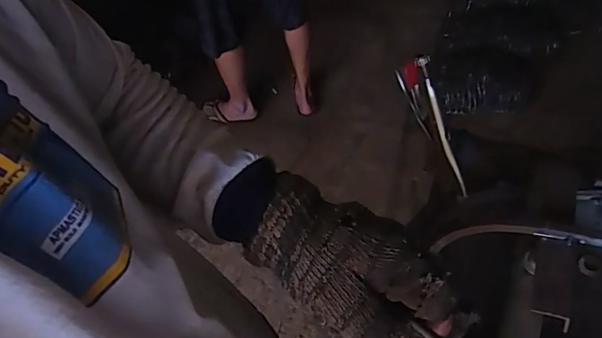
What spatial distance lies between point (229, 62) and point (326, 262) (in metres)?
1.313

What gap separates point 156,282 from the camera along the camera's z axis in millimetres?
245

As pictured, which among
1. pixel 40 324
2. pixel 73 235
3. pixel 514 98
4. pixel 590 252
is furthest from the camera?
pixel 514 98

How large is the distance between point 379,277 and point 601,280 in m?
0.295

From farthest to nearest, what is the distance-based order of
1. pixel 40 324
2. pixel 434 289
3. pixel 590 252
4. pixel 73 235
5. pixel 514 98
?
pixel 514 98 > pixel 590 252 > pixel 434 289 > pixel 73 235 > pixel 40 324

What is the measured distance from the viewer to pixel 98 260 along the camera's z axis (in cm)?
21.2

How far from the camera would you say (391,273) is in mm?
296

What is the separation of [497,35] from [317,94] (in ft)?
2.862

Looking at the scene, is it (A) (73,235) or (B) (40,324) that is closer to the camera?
(B) (40,324)

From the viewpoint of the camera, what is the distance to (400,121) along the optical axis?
1.845 m

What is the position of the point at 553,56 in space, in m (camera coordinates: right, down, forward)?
(1.157, -0.514, 2.049)

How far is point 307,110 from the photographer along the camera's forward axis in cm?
183.6

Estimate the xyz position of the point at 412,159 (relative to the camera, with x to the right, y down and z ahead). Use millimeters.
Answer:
(436, -39, 1751)

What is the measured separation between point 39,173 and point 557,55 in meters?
2.306

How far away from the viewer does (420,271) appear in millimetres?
293

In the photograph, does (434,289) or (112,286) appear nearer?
(112,286)

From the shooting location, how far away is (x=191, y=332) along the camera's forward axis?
0.859ft

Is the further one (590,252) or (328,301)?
(590,252)

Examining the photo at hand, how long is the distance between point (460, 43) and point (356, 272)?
6.079ft

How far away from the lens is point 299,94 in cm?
179.9

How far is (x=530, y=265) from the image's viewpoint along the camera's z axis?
0.419 m

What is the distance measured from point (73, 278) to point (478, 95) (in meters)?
1.782

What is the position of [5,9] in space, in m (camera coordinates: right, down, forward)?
(-0.136, -0.074, 0.206)
